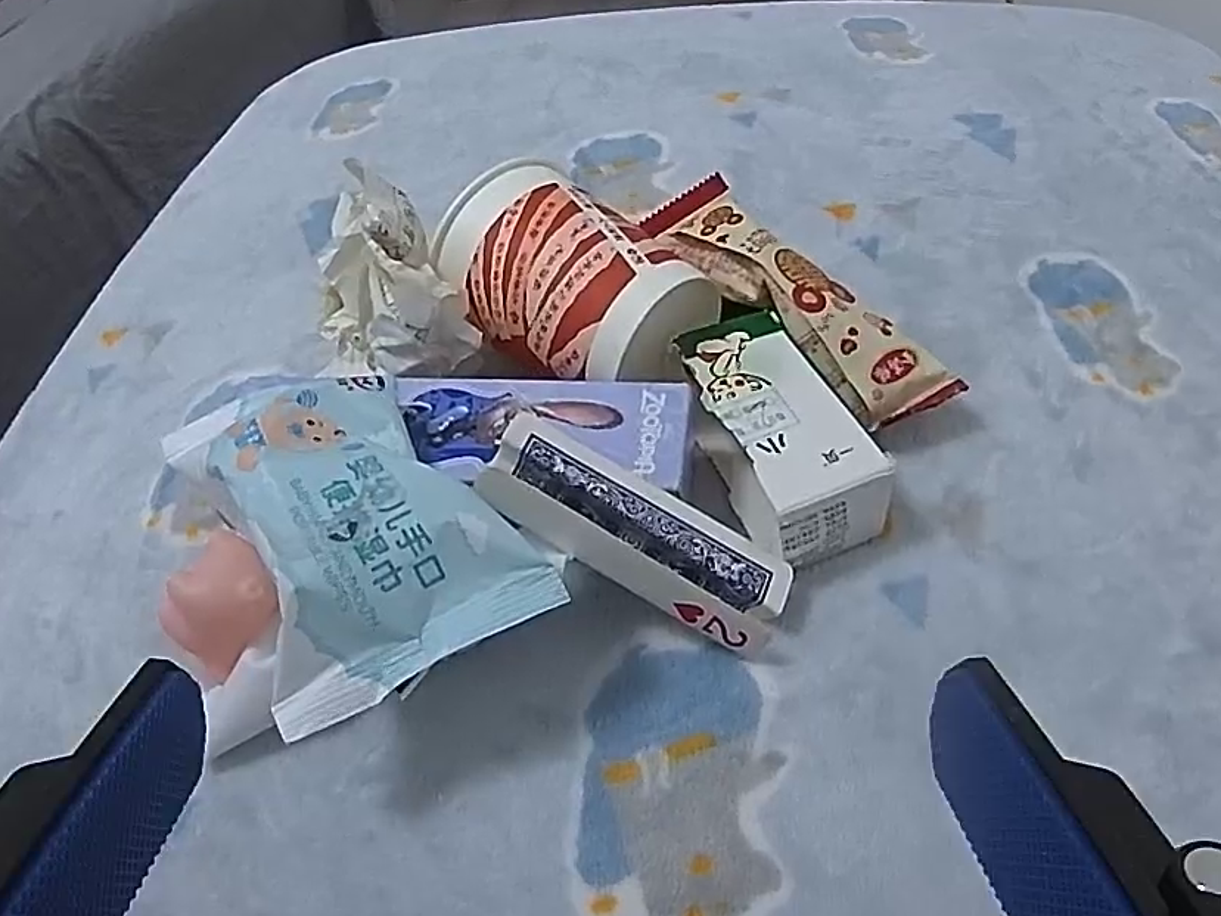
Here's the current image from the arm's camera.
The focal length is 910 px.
Input: Placing a thin print of this photo face down on a lightbox and looking down through the paper, which side would the snack wrapper near (838, 311) appear on: left or right?
Output: left
Input: Which side of the pink toy near (216, 606) is the inner side, facing the snack wrapper near (838, 311), in the image, right or left?
Output: right
Input: Spin the picture a full turn in its own plane. Which side of the red-and-white paper cup near (564, 291) is the pink toy near (216, 606) on then, left or right?
Output: left
